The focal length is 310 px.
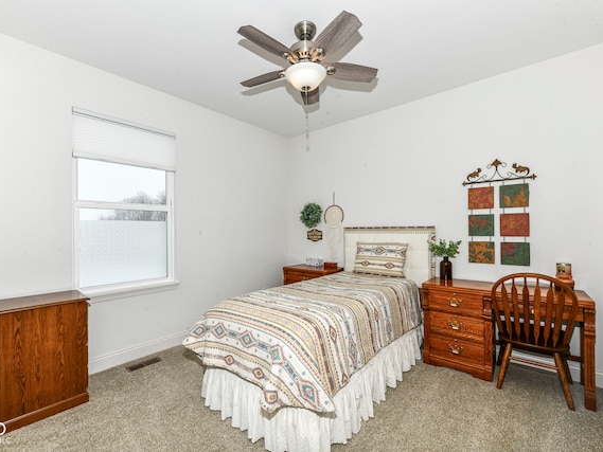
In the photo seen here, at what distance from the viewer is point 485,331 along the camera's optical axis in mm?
2576

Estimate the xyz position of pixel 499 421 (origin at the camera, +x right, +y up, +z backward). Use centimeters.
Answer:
(131, -130, -204)

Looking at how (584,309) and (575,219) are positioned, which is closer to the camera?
(584,309)

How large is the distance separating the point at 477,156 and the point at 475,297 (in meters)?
1.46

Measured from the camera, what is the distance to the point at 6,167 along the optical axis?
2377 mm

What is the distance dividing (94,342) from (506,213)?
405 centimetres

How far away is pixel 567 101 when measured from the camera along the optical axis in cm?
267

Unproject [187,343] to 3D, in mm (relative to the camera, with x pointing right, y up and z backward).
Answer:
(-829, -851, -2221)

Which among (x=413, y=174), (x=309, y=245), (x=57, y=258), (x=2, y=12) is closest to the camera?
(x=2, y=12)

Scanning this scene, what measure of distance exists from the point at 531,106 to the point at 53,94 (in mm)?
4233

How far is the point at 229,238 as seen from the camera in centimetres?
402

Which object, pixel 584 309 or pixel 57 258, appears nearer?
pixel 584 309

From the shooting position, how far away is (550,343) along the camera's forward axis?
220 cm

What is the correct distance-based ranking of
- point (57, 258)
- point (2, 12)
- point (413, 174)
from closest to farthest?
1. point (2, 12)
2. point (57, 258)
3. point (413, 174)

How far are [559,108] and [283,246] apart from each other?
3570mm

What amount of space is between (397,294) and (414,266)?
2.60 ft

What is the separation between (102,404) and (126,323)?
869 mm

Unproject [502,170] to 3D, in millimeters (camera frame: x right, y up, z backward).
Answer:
(1961, 537, -3001)

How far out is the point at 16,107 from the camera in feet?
7.97

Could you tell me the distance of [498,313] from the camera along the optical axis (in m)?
2.40

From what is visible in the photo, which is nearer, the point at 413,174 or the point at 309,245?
the point at 413,174

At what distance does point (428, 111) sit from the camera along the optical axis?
3480 millimetres

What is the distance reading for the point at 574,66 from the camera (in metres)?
2.63
